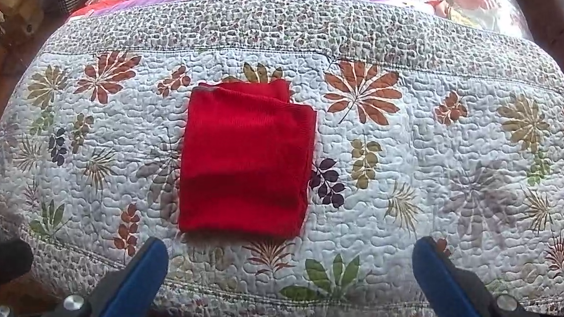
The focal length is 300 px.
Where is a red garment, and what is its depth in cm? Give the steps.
Location: (246, 156)
Edge pixels: (182, 151), (312, 160)
Size in the image = √((312 − 182)² + (160 − 151)²) = 130 px
Physical size ≈ 26.3 cm
Distance from the camera = focal length × physical size ÷ size in the image = 300 × 26.3 ÷ 130 = 60.7 cm
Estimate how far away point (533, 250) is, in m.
0.455
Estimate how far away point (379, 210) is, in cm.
56.1
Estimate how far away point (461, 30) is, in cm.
62.1
